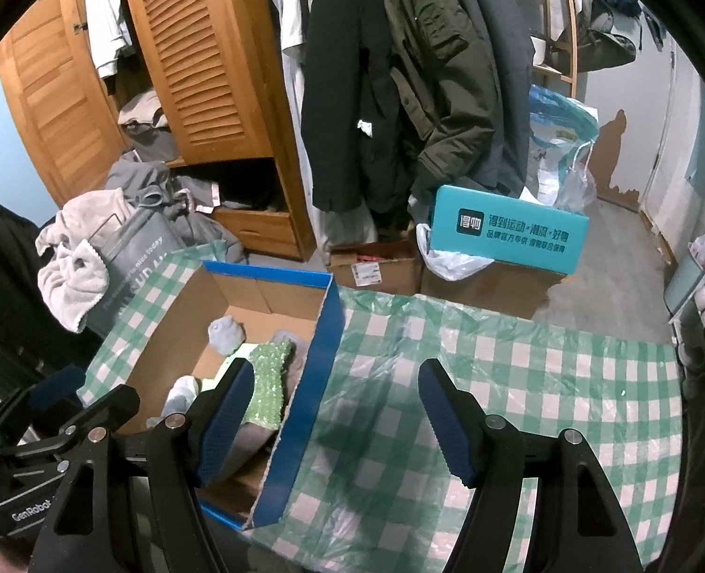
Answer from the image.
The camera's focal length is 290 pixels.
Query: In this picture, how far from the camera is the sock at pixel (x=226, y=334)?
Result: 15.8 in or so.
Query: Tell me how far into the scene the spot at pixel (x=328, y=410) sits, measured from the camera.
Result: 13.8 in from the camera.
